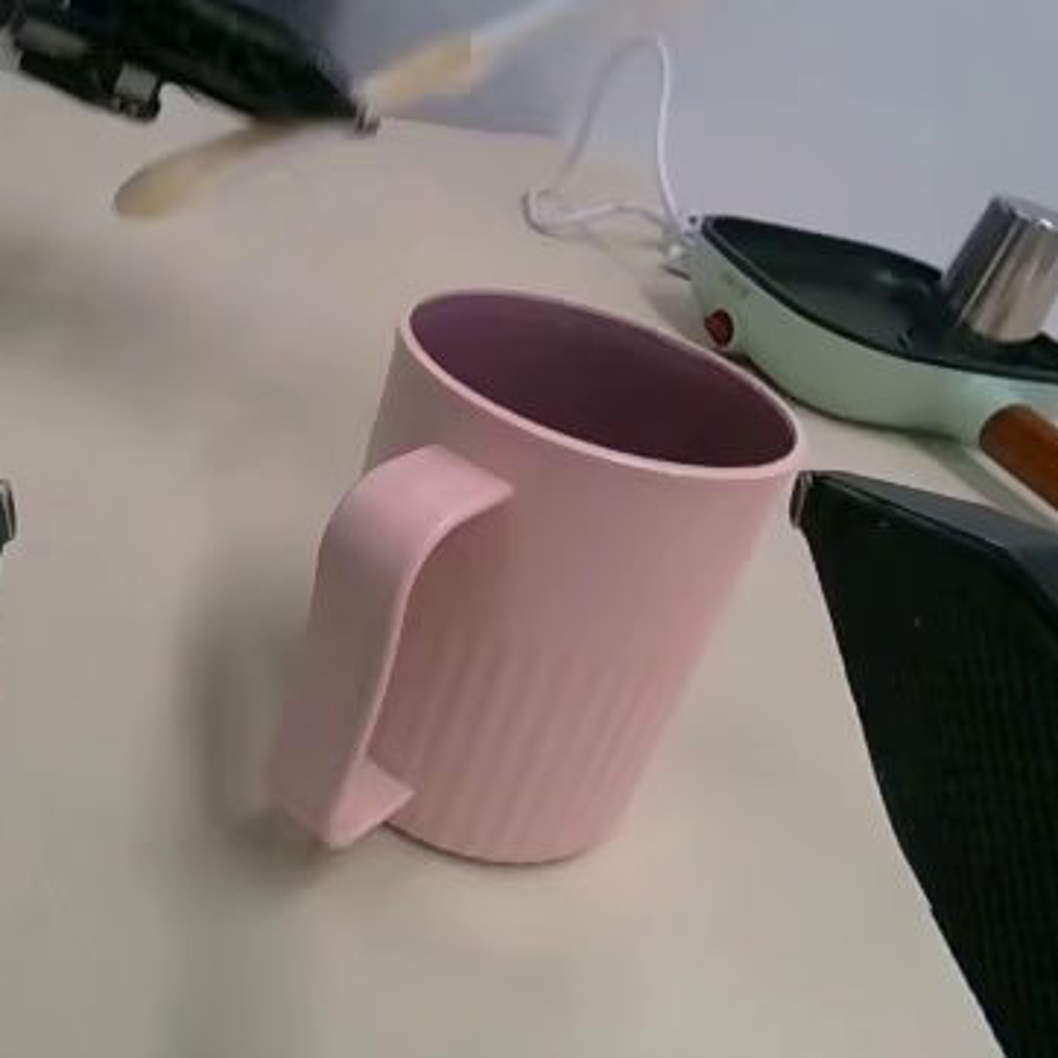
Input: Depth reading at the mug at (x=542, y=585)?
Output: 8.0in
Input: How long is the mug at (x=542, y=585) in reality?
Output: 4.7in
